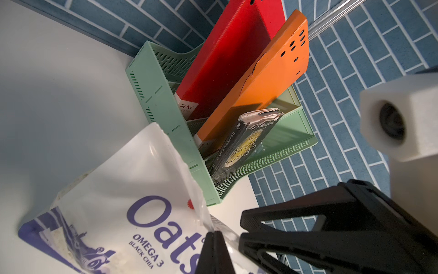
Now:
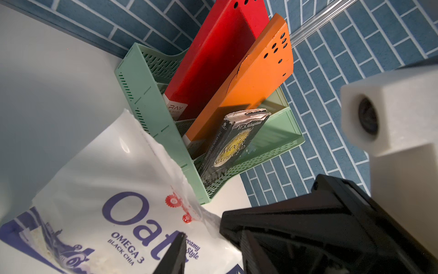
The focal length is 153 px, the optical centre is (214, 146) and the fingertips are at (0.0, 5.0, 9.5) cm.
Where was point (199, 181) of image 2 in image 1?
[211, 182]
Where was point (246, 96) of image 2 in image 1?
[259, 96]
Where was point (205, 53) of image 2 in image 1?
[218, 51]
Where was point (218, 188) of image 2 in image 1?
[228, 189]
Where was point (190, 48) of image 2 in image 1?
[203, 47]
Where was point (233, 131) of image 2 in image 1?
[247, 132]
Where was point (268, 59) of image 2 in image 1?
[285, 57]
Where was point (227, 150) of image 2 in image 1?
[238, 151]
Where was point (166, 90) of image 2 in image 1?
[178, 89]
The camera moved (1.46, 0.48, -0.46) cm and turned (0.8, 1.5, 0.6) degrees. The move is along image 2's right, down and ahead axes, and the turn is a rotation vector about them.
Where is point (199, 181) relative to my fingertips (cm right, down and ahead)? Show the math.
Match in image 1: (211, 182)
Lens distortion: small
Corrected for the turn = (211, 182) rotated by (-0.8, -1.5, -0.6) degrees = (207, 184)
Disparity in x = 207 − 199 = 8 px, too small to triangulate
Estimated depth ≈ 28.8 cm
Right of the camera ≈ -2.7 cm
Down from the camera ≈ 6.1 cm
From the fingertips = (right, down, depth) − fingertips = (-2.7, 6.1, 28.8) − (0.0, 5.0, 9.5) = (-2.7, 1.1, 19.3) cm
Between the fingers? no
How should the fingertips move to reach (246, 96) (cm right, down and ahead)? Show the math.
Match in image 1: (259, 96)
Lens distortion: small
Corrected for the turn = (259, 96) rotated by (-0.8, -1.5, -0.6) degrees = (254, 98)
Disparity in x = 254 − 246 = 8 px, too small to triangulate
Estimated depth ≈ 31.0 cm
Right of the camera ≈ 6.6 cm
Down from the camera ≈ -9.4 cm
From the fingertips = (right, down, depth) − fingertips = (6.6, -9.4, 31.0) − (0.0, 5.0, 9.5) = (6.6, -14.4, 21.5) cm
Between the fingers? no
